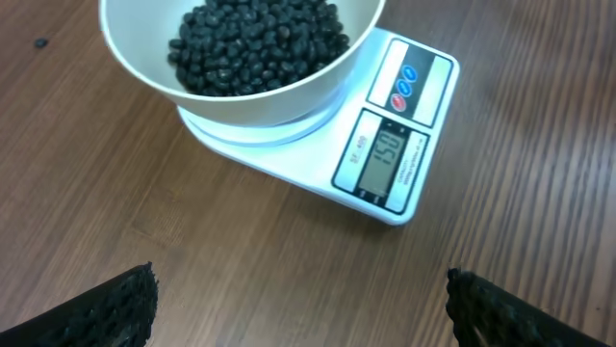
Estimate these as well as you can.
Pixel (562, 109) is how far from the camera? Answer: Approx. 10.2 in
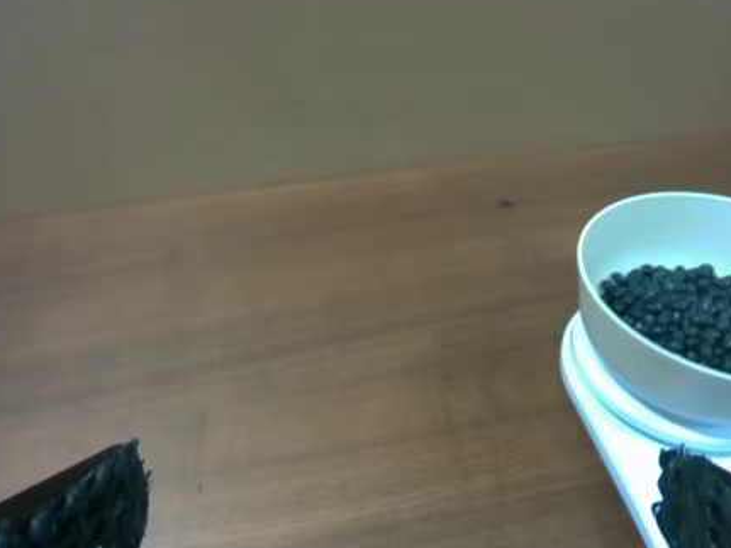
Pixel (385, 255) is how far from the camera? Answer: Approx. 19.5 in
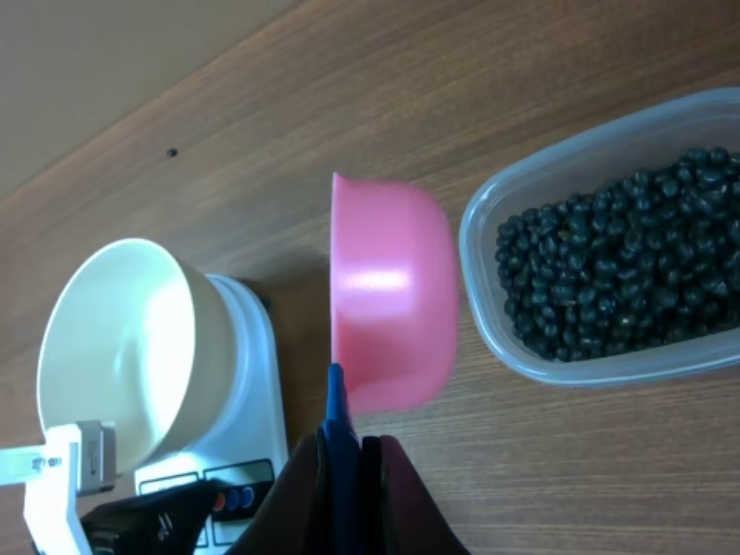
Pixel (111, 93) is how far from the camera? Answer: Approx. 21.6 in
